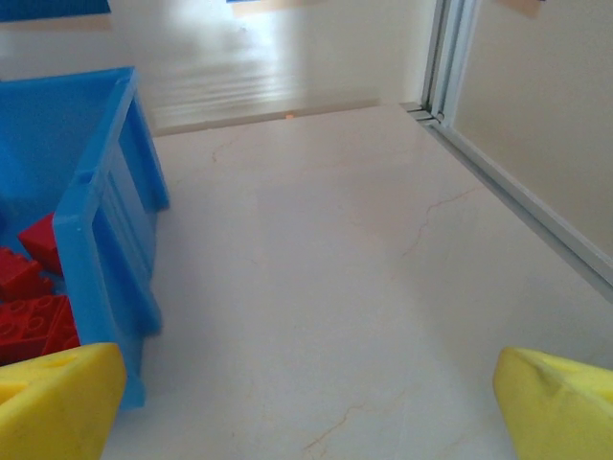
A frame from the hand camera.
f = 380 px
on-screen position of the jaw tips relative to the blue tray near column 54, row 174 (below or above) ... Below.
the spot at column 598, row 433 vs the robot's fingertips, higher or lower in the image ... Lower.
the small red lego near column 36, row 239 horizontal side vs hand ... Left.
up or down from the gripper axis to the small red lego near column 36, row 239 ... Down.
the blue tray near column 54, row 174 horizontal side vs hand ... Left.
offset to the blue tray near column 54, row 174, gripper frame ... Left: 215 mm, down: 27 mm, forward: 231 mm.
